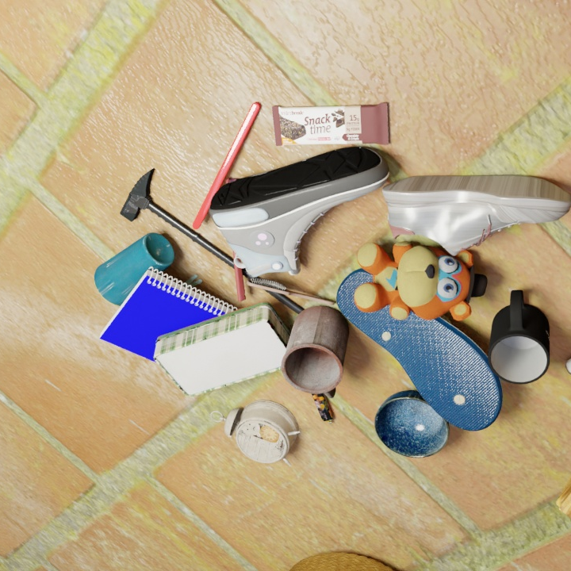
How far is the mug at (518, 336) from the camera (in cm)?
98.8
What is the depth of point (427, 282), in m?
0.942
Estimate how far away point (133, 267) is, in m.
1.092
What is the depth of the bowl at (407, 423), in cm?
112.2
